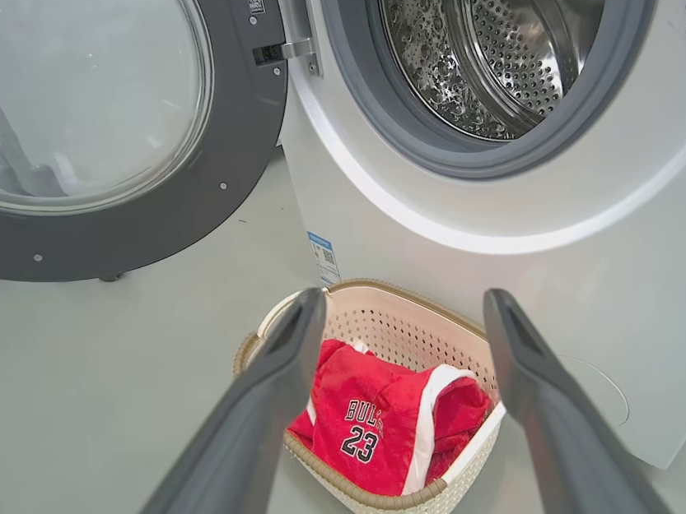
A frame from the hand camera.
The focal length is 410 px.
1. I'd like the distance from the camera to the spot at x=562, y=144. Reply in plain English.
Looks like 0.318 m.
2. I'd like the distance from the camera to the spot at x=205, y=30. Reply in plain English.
Looks like 0.420 m.
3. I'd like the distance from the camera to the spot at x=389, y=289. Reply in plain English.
Looks like 0.500 m.
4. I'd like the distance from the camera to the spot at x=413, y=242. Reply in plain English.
Looks like 0.476 m.
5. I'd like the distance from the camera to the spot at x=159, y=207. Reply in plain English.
Looks like 0.458 m.
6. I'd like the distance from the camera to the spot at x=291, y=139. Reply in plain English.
Looks like 0.571 m.
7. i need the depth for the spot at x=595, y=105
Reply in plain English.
0.286 m, roughly.
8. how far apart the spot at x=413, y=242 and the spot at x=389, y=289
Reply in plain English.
It comes to 0.069 m.
